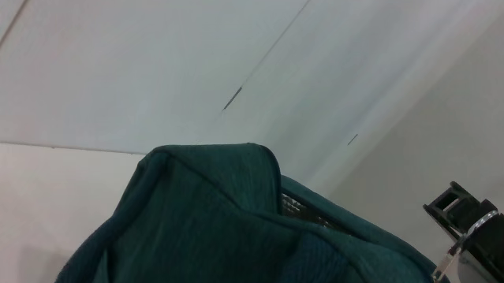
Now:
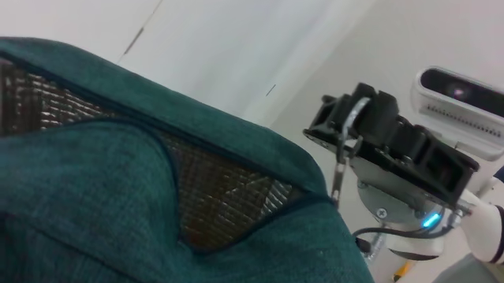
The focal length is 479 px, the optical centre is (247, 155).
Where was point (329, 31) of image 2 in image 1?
[413, 84]
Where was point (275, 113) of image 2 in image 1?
[355, 162]
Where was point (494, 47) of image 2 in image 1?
out of view
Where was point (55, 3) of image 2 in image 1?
[174, 70]
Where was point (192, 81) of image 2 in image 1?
[279, 132]
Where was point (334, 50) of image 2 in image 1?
[418, 101]
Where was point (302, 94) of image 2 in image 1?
[383, 144]
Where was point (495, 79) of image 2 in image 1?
out of view
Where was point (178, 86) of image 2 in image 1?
[266, 136]
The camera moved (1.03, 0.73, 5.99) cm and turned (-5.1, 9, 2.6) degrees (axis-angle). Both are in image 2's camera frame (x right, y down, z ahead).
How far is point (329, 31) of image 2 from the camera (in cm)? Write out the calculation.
In image 1: (413, 84)
Lens distortion: small
Corrected for the turn = (413, 84) rotated by (5.1, -9, -2.6) degrees = (330, 38)
Shift in y = 38 - 31 = 7 px, too small to triangulate
Depth by eye ≈ 145.6 cm
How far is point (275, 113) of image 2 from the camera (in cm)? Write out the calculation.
In image 1: (355, 162)
Lens distortion: small
Corrected for the turn = (355, 162) rotated by (5.1, -9, -2.6) degrees = (277, 116)
Shift in y = 116 - 113 = 3 px, too small to triangulate
Depth by eye ≈ 172.2 cm
